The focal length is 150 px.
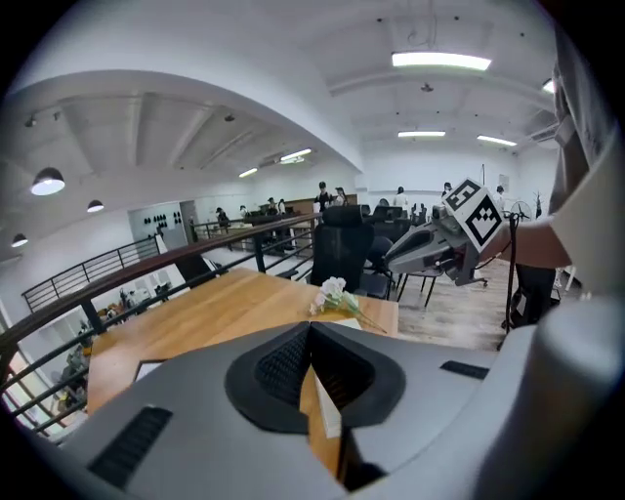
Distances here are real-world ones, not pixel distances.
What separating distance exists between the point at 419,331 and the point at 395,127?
184.82 inches

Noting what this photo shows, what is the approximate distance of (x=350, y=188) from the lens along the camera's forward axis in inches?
187.57

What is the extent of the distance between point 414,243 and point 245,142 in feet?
16.600

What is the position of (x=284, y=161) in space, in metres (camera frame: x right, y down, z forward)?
(-0.810, -3.043, 4.575)

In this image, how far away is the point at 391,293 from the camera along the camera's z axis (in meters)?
1.705

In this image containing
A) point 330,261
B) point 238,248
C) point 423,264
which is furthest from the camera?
point 238,248

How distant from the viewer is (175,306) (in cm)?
56.9

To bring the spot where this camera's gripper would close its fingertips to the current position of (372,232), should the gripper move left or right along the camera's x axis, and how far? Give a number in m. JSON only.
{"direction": "right", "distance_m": 0.441}

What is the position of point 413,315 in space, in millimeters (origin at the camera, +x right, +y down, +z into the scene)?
(1121, 703, 1298)

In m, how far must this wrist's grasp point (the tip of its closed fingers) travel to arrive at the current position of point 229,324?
0.535

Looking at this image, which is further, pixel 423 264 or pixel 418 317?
pixel 418 317

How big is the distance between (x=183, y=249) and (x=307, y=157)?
5.132 m

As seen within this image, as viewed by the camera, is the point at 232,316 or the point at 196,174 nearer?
the point at 232,316

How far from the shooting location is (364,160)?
4.180 meters

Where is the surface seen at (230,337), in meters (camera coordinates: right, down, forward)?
(-0.264, 0.299, 0.427)

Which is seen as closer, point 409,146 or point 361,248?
point 361,248

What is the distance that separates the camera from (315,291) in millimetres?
684

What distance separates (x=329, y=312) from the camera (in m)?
0.532

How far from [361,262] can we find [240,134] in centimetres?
445.3

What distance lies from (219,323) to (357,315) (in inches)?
20.84

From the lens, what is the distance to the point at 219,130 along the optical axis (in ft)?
9.081

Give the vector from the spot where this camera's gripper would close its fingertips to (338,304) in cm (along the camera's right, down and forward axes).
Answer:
(10.6, 15.3, 42.5)

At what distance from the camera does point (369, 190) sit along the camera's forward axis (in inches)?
177.39

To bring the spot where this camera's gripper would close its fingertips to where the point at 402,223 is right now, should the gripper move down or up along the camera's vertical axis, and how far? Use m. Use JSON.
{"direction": "up", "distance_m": 0.346}

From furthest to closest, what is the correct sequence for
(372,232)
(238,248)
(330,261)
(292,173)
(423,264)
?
(292,173) > (238,248) > (330,261) > (372,232) > (423,264)

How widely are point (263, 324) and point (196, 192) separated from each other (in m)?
6.316

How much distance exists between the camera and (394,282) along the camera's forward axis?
184.7cm
